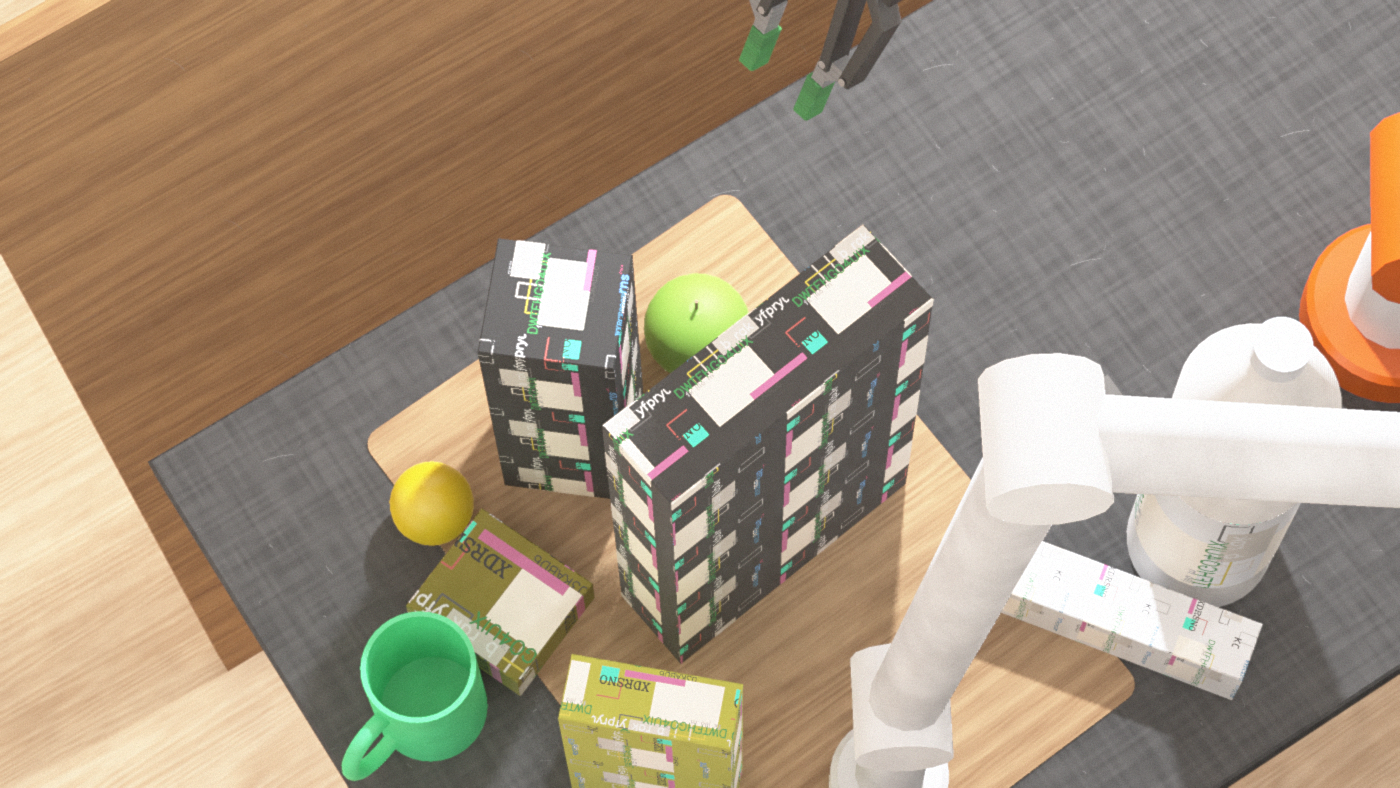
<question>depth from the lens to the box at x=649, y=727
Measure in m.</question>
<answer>1.66</answer>
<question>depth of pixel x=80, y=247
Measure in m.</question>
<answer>1.97</answer>
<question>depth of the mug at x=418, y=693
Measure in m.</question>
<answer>1.85</answer>
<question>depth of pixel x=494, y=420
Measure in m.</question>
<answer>1.80</answer>
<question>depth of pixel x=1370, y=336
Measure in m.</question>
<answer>1.89</answer>
